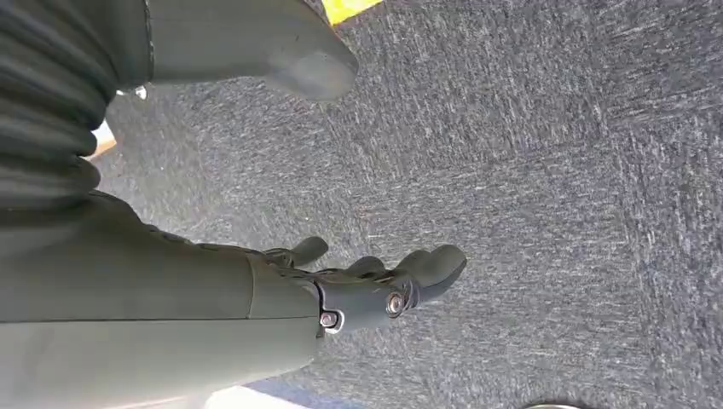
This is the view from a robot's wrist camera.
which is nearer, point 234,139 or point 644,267 point 644,267
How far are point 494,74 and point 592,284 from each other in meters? 0.397 m
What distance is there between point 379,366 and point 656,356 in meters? 0.655 m
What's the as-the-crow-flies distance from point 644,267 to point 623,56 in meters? 0.328 m
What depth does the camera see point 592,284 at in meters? 0.636 m
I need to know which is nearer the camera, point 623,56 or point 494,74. point 623,56
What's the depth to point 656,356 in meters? 0.628 m
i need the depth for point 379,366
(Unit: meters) 1.052 m
